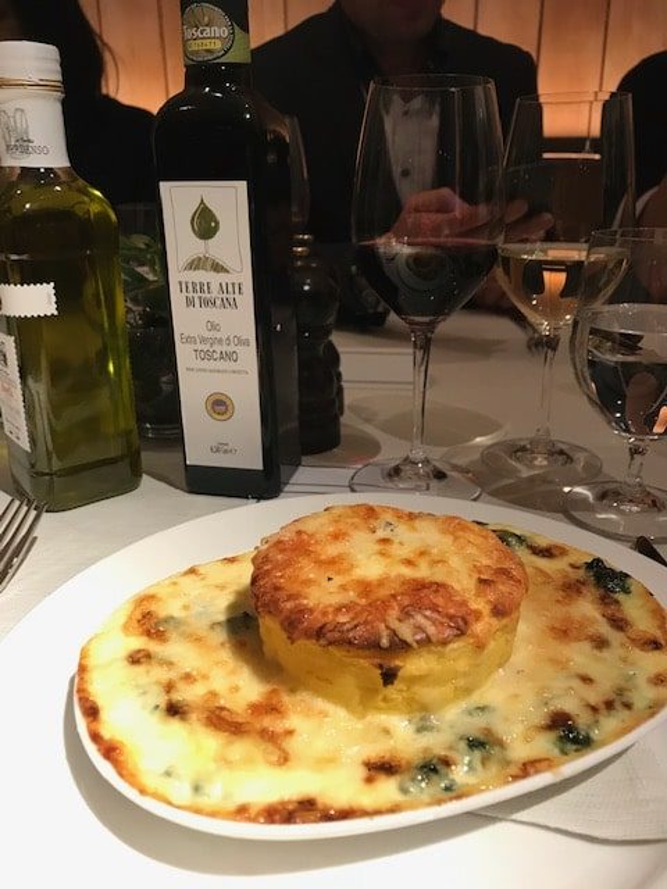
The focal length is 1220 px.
Range to the wine glass at pixel 425,229?
A) 841 millimeters
B) 578 millimeters
Answer: B) 578 millimeters
The white label on bottle at pixel 213,321: how wide?
A) 93 millimeters
B) 38 millimeters
C) 59 millimeters
Answer: B) 38 millimeters
how wide would u say the glass stem at pixel 418,391 is
In millimeters, please. Roughly is fine.
Answer: 7 millimeters.
The length of the wine glass at pixel 425,229 is what?
A) 197 millimeters
B) 432 millimeters
C) 41 millimeters
D) 90 millimeters
Answer: A) 197 millimeters
How far should the jaws open to grab the wine glass at pixel 425,229?
A) 70 millimeters
B) 136 millimeters
Answer: A) 70 millimeters
